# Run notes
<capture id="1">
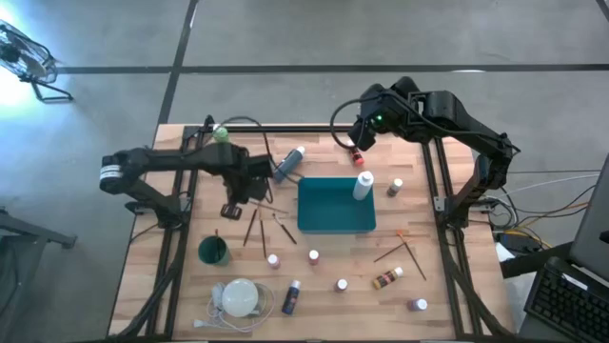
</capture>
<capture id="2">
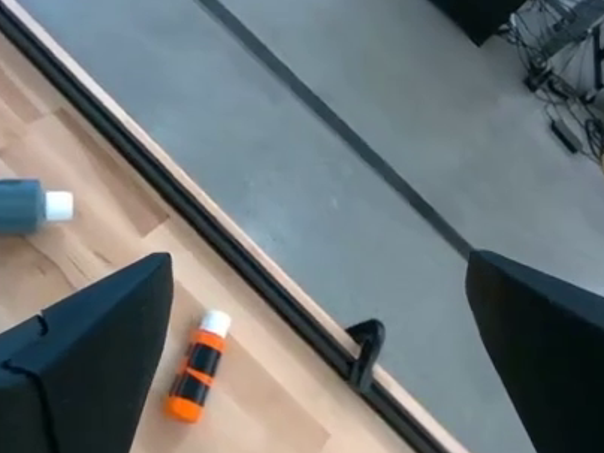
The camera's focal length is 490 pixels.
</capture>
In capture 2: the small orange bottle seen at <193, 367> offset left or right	Left by 9.4 cm
